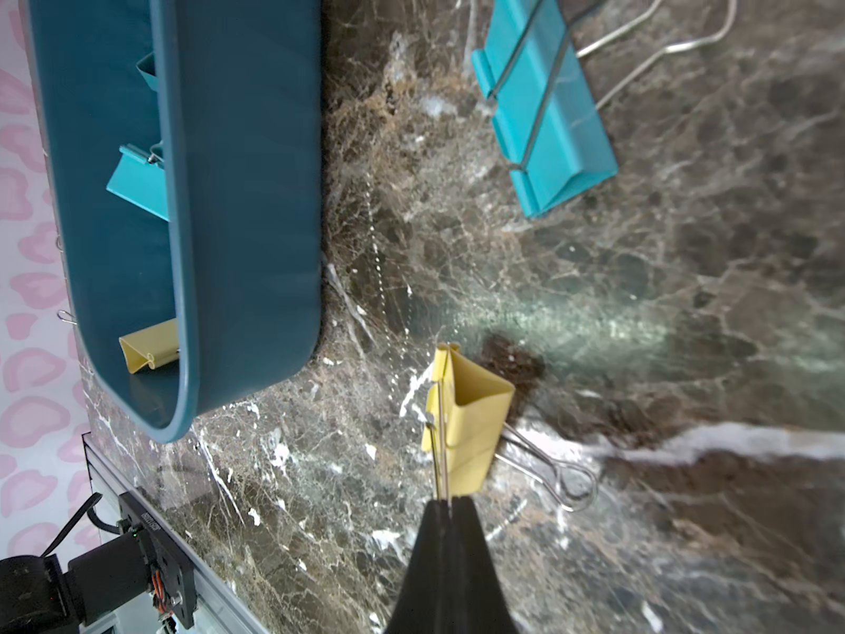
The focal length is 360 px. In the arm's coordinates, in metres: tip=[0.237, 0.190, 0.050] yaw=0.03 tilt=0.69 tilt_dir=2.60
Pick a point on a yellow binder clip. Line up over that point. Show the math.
Yellow binder clip: at (470, 418)
Going straight down, the gripper lands at: (511, 456)
Offset right in the picture ≈ -0.002 m
Offset up in the picture ≈ 0.020 m
Picture right, in the arm's axes = (cos(yaw), sin(yaw)) = (cos(0.03), sin(0.03)) = (1.000, 0.030)
Picture up, in the arm's axes = (-sin(yaw), cos(yaw)) = (-0.030, 1.000)
Move = offset right · picture right + offset up · picture up = -0.002 · (1.000, 0.030) + 0.020 · (-0.030, 1.000) = (-0.003, 0.020) m
Target = tip + move = (0.237, 0.190) + (-0.003, 0.020) = (0.234, 0.210) m
Distance to move = √((-0.003)² + 0.020²) = 0.02022 m
Already lined up (within 0.02 m)? 0.02022 ≥ 0.02, so no
